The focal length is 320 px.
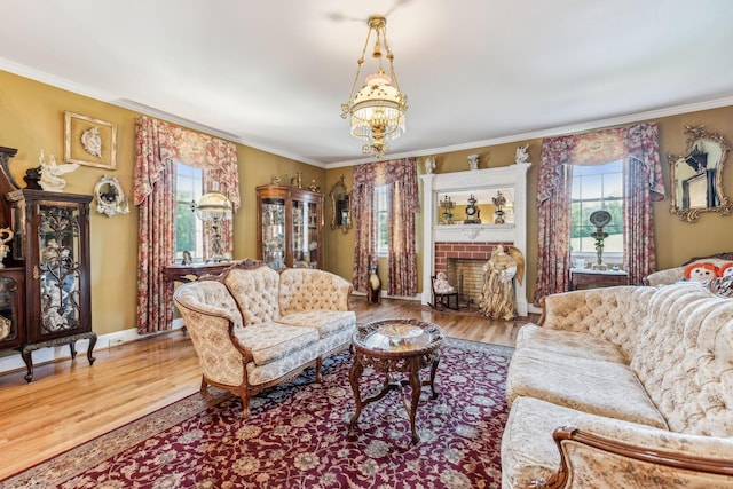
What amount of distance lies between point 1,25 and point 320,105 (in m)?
2.66

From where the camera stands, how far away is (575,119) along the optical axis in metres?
4.45

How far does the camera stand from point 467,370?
2953 millimetres

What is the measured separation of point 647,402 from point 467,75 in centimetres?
300

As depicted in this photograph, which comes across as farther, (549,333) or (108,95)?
(108,95)

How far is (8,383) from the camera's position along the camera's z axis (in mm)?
2748

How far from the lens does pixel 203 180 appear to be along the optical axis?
15.2ft

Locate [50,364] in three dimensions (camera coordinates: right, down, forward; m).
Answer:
(-3.07, 1.17, 3.10)

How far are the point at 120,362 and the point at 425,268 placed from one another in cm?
452

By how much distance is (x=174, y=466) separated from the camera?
1.73 metres

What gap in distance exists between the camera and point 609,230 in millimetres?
4617

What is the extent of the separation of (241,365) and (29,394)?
6.02ft

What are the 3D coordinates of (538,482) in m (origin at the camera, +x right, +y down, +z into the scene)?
(0.60, 0.83, 1.11)

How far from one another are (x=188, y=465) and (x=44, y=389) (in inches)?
74.5

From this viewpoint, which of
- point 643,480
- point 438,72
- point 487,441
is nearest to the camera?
point 643,480

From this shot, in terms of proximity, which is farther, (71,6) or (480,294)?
(480,294)

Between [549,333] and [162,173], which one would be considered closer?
[549,333]

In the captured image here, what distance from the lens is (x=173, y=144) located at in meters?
4.15

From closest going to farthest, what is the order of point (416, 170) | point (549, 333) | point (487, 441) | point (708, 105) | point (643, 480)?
point (643, 480)
point (487, 441)
point (549, 333)
point (708, 105)
point (416, 170)

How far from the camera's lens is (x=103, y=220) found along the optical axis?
142 inches

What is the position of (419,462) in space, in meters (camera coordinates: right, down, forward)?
(0.29, 1.20, 1.76)

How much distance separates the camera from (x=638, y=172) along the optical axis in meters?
4.29

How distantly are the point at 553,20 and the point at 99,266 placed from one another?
4.93m
